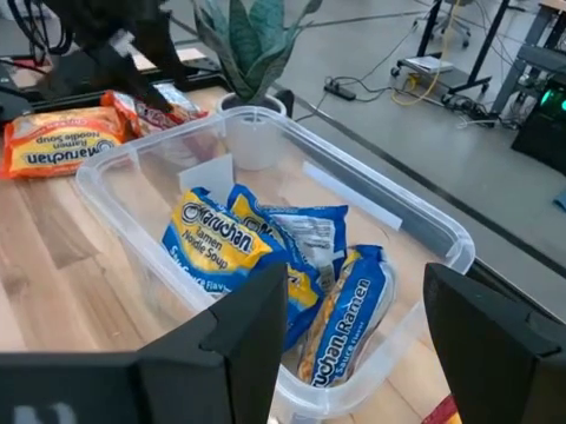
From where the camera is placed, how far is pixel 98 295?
38.8 centimetres

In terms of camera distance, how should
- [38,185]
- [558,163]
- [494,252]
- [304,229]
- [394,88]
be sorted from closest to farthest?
[304,229], [38,185], [494,252], [558,163], [394,88]

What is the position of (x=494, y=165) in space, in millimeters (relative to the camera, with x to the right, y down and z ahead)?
(1393, -309, 2406)

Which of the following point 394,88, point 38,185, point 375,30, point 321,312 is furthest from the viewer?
point 375,30

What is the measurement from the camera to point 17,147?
0.515 m

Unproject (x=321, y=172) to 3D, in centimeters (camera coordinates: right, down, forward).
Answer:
(3.6, -3.7, 35.8)

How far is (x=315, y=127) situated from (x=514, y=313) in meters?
2.524

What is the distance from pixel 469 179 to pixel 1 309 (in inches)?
92.51

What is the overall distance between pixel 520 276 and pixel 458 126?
1470 mm

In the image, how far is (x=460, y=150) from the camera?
251.1 centimetres

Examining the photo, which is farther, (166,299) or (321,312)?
(166,299)

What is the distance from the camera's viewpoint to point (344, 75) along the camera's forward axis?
3256mm

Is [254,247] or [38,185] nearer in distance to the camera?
[254,247]

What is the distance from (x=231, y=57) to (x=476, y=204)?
1972 mm

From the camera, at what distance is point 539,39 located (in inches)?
99.01

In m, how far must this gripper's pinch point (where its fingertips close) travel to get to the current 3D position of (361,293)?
0.133

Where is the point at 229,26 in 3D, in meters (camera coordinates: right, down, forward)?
(-0.060, -0.213, 0.449)

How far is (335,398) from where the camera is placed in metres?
0.179

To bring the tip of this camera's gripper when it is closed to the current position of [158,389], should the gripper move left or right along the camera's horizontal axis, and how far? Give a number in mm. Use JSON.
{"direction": "left", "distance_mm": 34}

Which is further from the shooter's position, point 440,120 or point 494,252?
point 440,120

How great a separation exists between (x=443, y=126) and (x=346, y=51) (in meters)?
1.453

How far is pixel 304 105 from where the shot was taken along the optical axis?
274.5cm

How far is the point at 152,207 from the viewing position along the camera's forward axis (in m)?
0.354

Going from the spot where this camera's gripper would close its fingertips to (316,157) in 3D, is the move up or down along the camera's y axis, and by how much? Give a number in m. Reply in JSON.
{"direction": "up", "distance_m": 0.071}

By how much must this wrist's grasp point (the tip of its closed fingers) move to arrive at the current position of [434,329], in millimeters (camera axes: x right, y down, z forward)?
(16, 10, -15)

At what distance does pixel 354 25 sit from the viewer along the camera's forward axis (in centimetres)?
437.1

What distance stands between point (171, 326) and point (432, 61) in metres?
3.617
